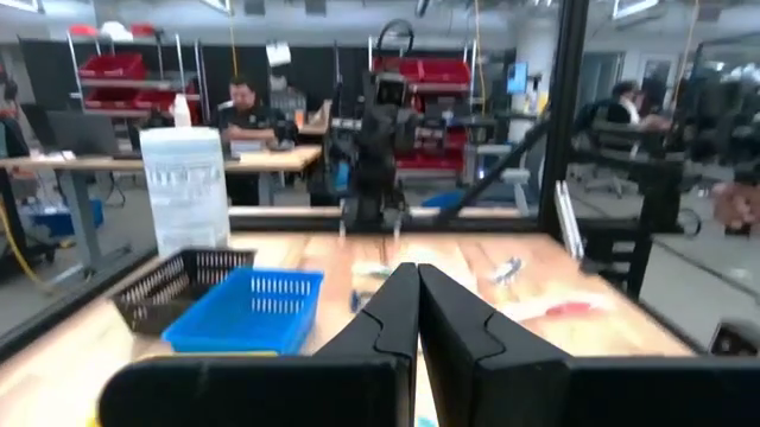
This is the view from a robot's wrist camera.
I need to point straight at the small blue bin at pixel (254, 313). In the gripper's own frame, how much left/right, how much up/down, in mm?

Aligning the claw with the small blue bin at pixel (254, 313) in the tool frame takes 169 mm to the left and 217 mm down.

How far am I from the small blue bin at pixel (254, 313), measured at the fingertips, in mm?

The distance from the fingertips to the small blue bin at pixel (254, 313) is 411 mm.

